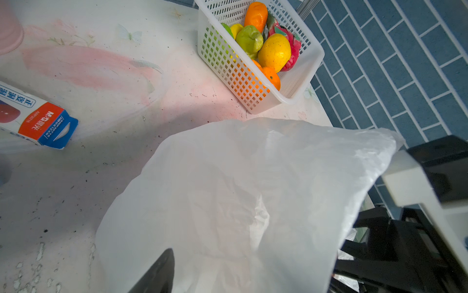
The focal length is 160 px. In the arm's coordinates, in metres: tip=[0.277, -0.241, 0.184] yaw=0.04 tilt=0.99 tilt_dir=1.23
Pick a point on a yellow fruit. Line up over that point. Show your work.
Yellow fruit: at (275, 51)
Spot straight below the gripper: (167, 241)
Gap right in the picture ≈ 0.164 m
Gap up in the picture ≈ 0.364 m
Picture right, in the arm's axes = (cos(yaw), sin(yaw)) = (cos(0.04), sin(0.04)) = (0.999, 0.040)
Picture up, in the arm's axes = (-sin(yaw), cos(yaw)) = (-0.040, 0.999)
Move = gap right · picture right + gap up · picture up = 0.164 · (0.999, 0.040) + 0.364 · (-0.040, 0.999) = (0.149, 0.370) m
Goal = tip + move = (0.277, -0.241) + (0.149, 0.370) = (0.426, 0.129) m
Length of the move = √(0.149² + 0.370²) = 0.399 m
Lined up before the move (within 0.02 m)? 0.399 ≥ 0.02, so no
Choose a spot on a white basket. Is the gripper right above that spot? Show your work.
White basket: at (220, 51)
Spot straight below the gripper: (167, 241)
Gap right in the picture ≈ 0.039 m
Gap up in the picture ≈ 0.314 m
Picture right, in the arm's axes = (cos(yaw), sin(yaw)) = (cos(0.04), sin(0.04)) = (0.999, 0.040)
Picture up, in the arm's axes = (-sin(yaw), cos(yaw)) = (-0.040, 0.999)
Move = gap right · picture right + gap up · picture up = 0.039 · (0.999, 0.040) + 0.314 · (-0.040, 0.999) = (0.026, 0.315) m
Goal = tip + move = (0.277, -0.241) + (0.026, 0.315) = (0.303, 0.074) m
Length of the move = √(0.026² + 0.315²) = 0.316 m
Lined up (within 0.02 m)? 0.316 ≥ 0.02, so no
